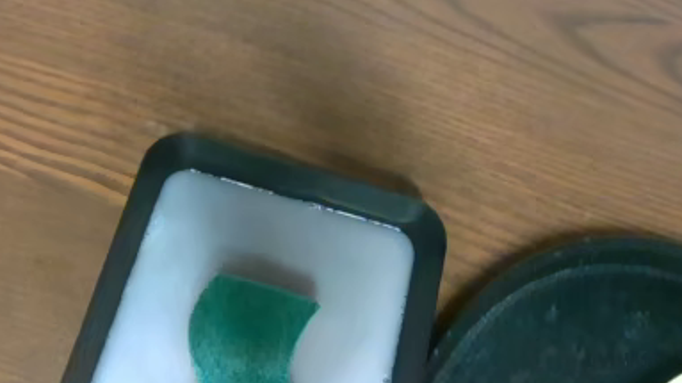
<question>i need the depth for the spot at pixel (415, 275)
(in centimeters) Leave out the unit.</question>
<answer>37.1</answer>
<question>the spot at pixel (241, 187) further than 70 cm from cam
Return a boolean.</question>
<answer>False</answer>
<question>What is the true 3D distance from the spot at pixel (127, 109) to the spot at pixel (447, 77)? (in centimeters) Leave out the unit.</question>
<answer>23.2</answer>
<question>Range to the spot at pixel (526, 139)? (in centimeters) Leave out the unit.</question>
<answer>43.9</answer>
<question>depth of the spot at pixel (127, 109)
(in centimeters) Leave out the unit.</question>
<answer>38.4</answer>
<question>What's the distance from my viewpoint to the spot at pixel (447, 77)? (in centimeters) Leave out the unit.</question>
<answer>44.4</answer>
